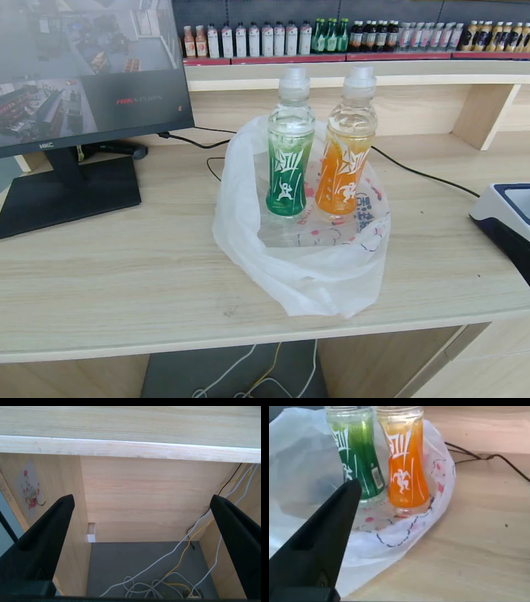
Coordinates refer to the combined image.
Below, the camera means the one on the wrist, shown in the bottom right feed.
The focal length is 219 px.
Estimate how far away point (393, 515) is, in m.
0.36
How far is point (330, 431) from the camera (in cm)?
36.2
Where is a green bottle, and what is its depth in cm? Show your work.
Pixel: (356, 446)
Edge pixels: (335, 442), (373, 436)
Size in pixels = √((373 − 335)² + (442 − 436)²) = 38 px
Actual size ≈ 5.7 cm
Distance = focal length × actual size / size in pixels = 219 × 5.7 / 38 = 32.9 cm
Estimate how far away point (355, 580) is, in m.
0.24
